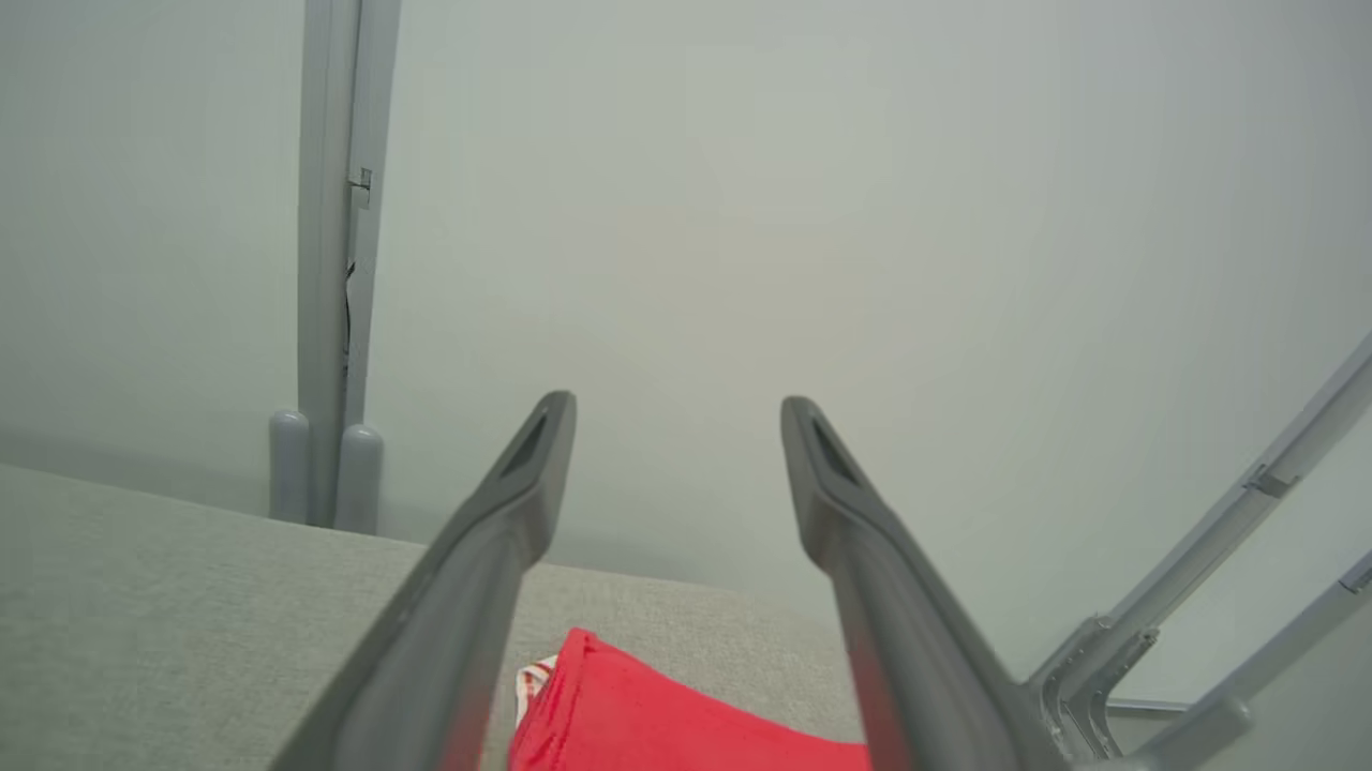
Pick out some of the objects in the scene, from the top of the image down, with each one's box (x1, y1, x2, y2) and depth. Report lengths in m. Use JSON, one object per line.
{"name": "red cloth", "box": [509, 629, 869, 771], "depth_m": 0.216}
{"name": "white striped cloth", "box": [516, 655, 557, 726], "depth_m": 0.248}

